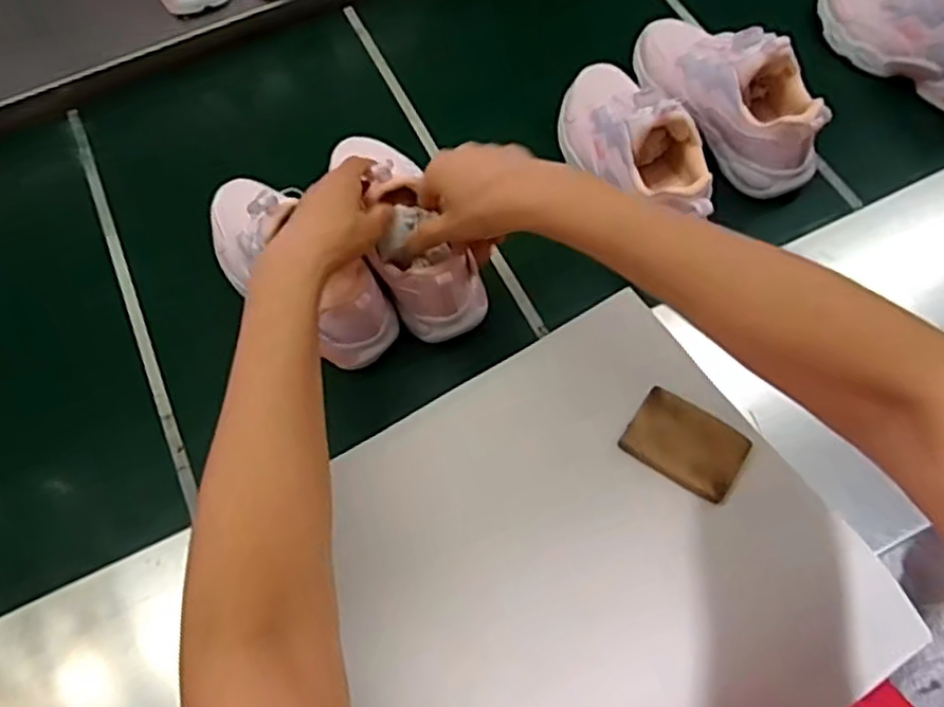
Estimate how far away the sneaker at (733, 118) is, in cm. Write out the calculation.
Edges: (656, 20), (805, 184)
Actual size across the line of sight ≈ 19.9 cm
Apparent size = √((805 - 656)² + (184 - 20)²) = 222 px
Focal length ≈ 710 px
Depth = focal length · actual size / apparent size = 710 · 19.9 / 222 = 63.6 cm
